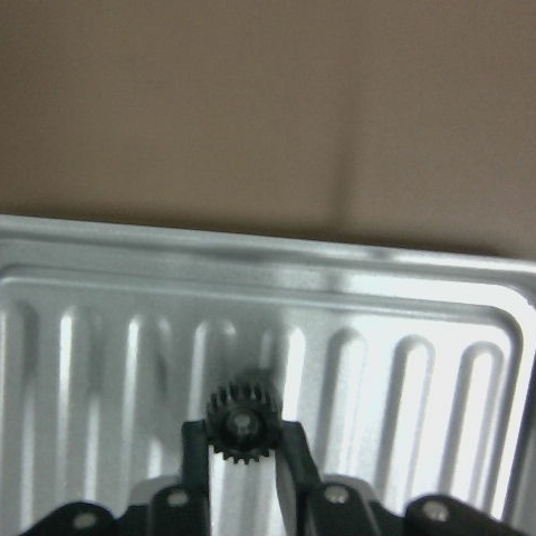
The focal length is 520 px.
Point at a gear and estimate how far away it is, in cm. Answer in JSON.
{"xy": [241, 410], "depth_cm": 15.2}
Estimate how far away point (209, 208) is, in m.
0.15
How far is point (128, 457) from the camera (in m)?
0.16
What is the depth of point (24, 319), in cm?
15.7
